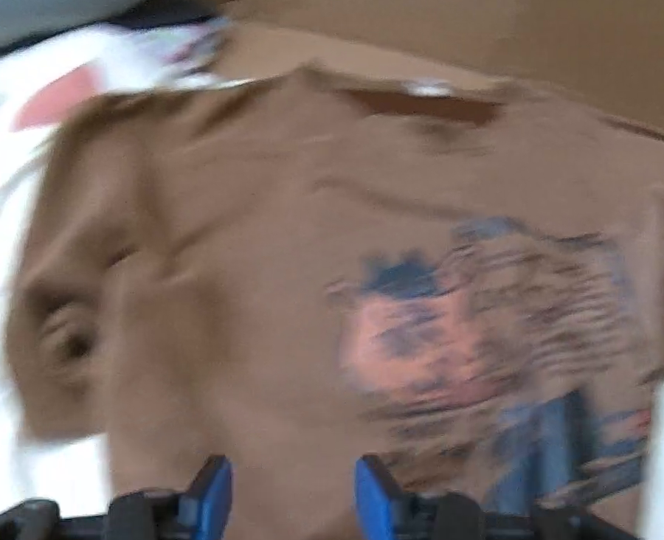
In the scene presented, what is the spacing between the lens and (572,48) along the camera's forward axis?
48.5 cm

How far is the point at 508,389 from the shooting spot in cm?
30.1

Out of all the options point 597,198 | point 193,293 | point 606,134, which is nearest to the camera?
point 193,293

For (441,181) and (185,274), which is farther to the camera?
(441,181)

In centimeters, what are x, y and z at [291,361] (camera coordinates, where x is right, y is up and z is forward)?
(-2.4, -5.3, 31.6)

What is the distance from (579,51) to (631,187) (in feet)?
0.514

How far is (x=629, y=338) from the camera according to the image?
0.818 ft

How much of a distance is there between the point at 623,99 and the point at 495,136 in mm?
173

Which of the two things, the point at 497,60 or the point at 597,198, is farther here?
the point at 497,60

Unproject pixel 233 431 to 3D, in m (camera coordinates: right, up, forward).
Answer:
(-0.053, -0.087, 0.284)

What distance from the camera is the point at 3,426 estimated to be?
0.278 meters

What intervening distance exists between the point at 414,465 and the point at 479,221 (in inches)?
7.71

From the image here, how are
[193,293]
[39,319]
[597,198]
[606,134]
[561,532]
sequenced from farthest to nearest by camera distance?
[606,134] > [597,198] > [193,293] > [39,319] > [561,532]

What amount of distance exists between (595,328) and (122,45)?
433mm

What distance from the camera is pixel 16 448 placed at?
0.271m

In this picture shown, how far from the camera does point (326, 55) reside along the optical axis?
0.573 metres

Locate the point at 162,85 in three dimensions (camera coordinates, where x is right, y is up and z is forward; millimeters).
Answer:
(-145, 166, 447)

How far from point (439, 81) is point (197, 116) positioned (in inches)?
10.48

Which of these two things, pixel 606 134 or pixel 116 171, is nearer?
pixel 116 171

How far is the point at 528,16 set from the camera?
0.486 metres

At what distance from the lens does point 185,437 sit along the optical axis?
0.260m

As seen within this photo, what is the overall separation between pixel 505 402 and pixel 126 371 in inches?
8.11

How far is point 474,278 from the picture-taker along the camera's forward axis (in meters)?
0.361
